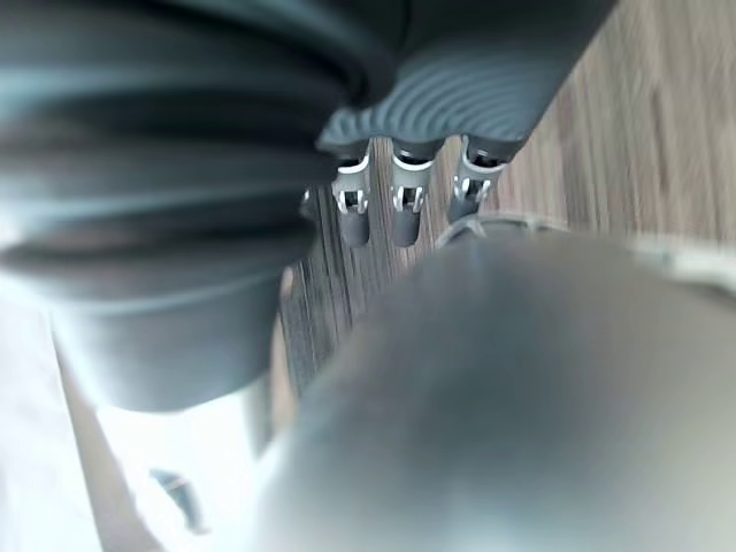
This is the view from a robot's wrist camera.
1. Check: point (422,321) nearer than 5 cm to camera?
No.
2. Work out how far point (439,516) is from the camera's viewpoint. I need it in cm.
6
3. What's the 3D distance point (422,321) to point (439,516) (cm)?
5
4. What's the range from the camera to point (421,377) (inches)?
3
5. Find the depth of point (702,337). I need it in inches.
3
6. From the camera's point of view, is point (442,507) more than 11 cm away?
No.
